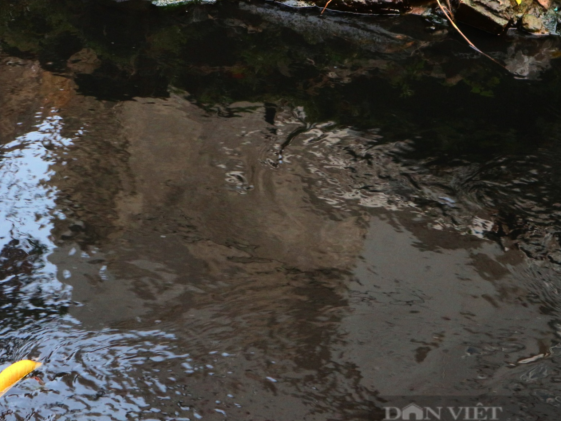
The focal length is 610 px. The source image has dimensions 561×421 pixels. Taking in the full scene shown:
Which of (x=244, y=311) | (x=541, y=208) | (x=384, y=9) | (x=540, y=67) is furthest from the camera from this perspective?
(x=384, y=9)

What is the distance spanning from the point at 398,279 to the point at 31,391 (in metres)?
1.49

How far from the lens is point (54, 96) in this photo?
12.5ft

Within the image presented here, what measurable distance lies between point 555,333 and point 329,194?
1.24 m

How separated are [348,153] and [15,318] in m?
1.93

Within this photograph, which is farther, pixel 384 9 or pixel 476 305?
pixel 384 9

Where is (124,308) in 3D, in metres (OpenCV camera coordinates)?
(-0.61, 0.38, 2.38)

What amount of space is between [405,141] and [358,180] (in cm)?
52

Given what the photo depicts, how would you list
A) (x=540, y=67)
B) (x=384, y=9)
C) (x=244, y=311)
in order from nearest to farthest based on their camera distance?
1. (x=244, y=311)
2. (x=540, y=67)
3. (x=384, y=9)

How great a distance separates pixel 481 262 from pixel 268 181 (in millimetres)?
1129

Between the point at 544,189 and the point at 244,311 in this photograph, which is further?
the point at 544,189

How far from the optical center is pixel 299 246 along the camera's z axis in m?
2.75

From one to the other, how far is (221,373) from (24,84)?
8.76 ft

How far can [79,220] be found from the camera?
2.83 meters

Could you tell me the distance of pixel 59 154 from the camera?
3281mm

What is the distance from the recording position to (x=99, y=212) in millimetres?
2886

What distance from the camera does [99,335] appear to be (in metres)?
2.26

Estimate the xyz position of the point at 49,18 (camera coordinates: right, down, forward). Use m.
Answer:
(-1.88, -1.57, 4.95)

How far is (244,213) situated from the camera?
2.94 metres

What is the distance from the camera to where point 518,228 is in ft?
9.64

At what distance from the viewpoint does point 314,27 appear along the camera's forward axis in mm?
5153

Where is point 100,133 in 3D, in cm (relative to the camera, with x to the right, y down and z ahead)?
(-103, -44, 346)

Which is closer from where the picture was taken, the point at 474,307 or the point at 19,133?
the point at 474,307
